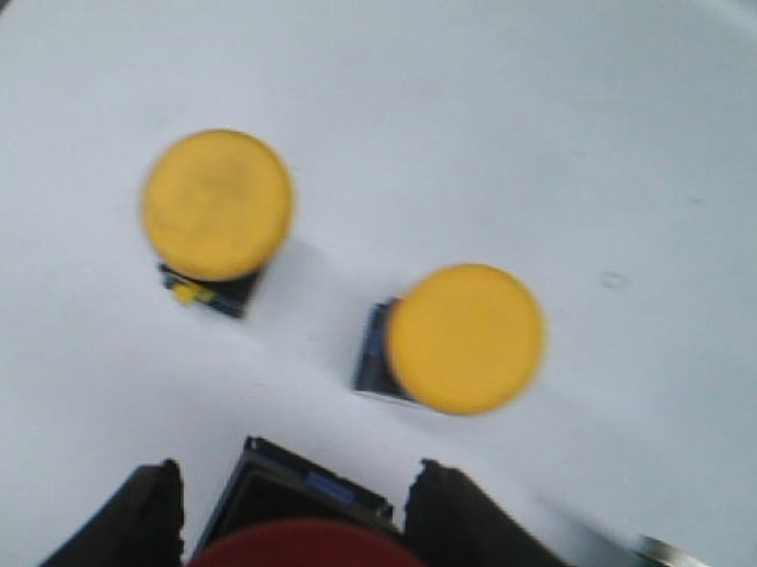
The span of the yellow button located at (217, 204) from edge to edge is 3.6 centimeters.
